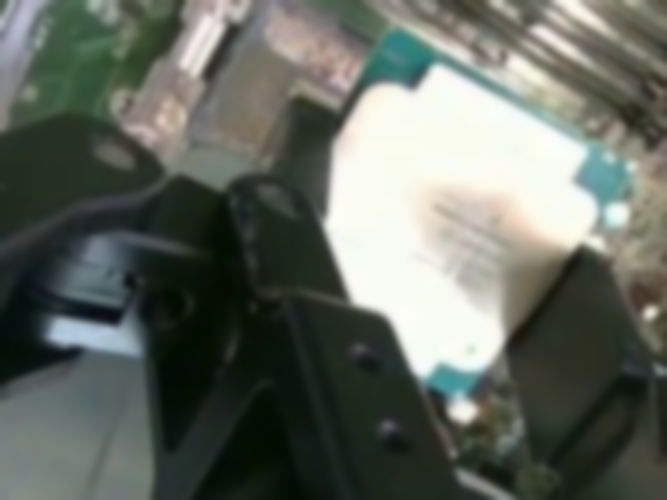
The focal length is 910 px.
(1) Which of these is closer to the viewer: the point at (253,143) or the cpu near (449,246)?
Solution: The cpu near (449,246) is closer to the camera.
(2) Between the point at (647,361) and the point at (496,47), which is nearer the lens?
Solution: The point at (647,361) is closer.
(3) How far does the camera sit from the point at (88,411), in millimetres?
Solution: 256 mm.
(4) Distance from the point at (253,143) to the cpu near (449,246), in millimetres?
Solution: The distance is about 134 mm.
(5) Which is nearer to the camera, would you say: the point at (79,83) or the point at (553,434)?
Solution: The point at (553,434), it seems.
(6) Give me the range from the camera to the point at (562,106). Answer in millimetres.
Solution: It's roughly 263 mm from the lens.
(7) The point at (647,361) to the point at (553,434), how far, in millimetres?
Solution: It comes to 18 mm.
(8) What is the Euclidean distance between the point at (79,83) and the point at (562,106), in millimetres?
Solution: Best guess: 140 mm.
